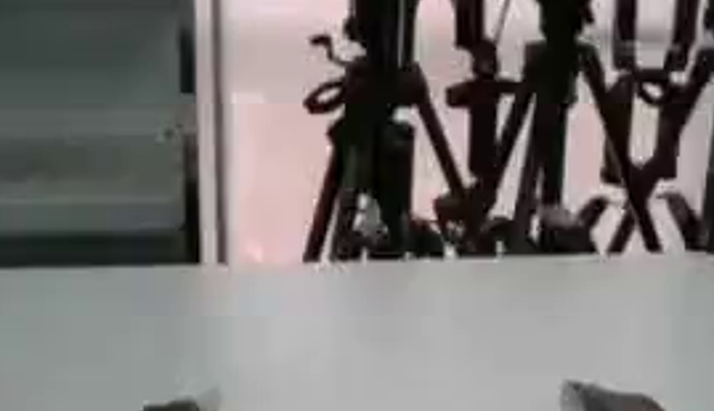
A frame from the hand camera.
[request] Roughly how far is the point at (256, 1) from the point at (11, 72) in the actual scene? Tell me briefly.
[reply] About 0.40 m, straight-line.
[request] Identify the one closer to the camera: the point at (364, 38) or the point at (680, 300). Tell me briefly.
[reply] Should be the point at (680, 300).
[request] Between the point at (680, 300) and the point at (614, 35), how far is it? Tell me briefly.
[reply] 0.85 m
